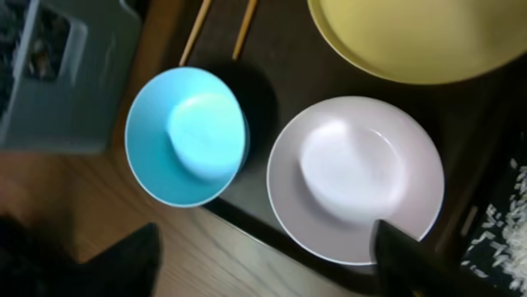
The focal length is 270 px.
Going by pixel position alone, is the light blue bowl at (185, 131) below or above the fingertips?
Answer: above
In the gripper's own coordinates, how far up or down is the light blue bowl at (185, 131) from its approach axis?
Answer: 0.029 meters down
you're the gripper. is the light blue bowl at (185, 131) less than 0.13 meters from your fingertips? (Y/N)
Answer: N
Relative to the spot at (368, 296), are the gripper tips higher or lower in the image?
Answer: higher
